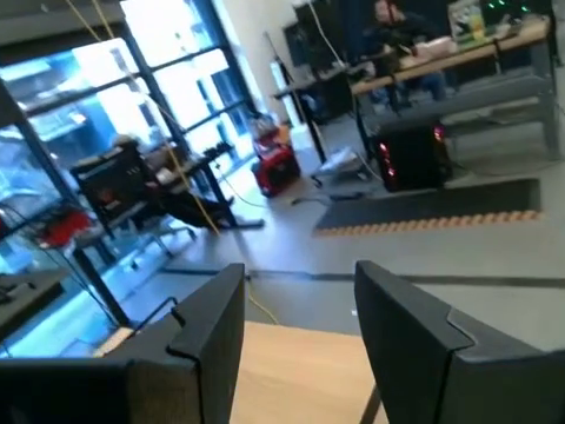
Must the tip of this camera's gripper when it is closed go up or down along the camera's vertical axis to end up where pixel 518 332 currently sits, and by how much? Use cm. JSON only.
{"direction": "down", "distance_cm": 46.0}

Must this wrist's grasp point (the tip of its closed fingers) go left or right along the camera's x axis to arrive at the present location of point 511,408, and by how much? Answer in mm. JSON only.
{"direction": "right", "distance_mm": 23}

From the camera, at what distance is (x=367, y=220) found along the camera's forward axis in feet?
9.191

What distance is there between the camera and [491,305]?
1.707 metres

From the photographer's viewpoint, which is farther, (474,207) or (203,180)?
(203,180)

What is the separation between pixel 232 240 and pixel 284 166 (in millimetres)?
1184

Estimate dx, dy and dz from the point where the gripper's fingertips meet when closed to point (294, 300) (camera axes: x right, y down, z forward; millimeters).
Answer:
(66, 510, 2162)

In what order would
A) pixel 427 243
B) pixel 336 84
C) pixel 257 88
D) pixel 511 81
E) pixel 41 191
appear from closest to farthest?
pixel 427 243 → pixel 511 81 → pixel 41 191 → pixel 336 84 → pixel 257 88

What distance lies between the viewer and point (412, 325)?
72mm

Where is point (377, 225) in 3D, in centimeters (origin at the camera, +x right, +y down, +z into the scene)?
(66.1, 9.4, 270.0)

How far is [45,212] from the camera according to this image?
10.234 ft

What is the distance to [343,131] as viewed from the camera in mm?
4611

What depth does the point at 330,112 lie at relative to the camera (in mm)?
4286

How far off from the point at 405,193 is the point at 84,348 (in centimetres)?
262.6

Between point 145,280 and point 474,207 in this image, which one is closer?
point 474,207

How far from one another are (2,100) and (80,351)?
206.5cm

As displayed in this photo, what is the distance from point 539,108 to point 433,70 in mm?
755

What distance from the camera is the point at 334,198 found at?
337.3 centimetres

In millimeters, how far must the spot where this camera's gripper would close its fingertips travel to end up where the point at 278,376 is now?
364

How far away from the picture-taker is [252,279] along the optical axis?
2.664 metres

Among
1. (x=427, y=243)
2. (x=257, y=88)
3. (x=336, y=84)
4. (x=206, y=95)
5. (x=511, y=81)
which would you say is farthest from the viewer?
(x=257, y=88)

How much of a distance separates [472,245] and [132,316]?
92.50 inches

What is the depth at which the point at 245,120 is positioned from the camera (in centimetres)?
502.7

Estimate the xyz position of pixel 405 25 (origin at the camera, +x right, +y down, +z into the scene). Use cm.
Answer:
(96.4, -146.8, 301.8)

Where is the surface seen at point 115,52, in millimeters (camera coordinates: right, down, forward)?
(-1692, -1620, 3762)

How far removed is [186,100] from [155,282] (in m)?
2.272

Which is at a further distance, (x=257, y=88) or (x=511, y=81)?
(x=257, y=88)
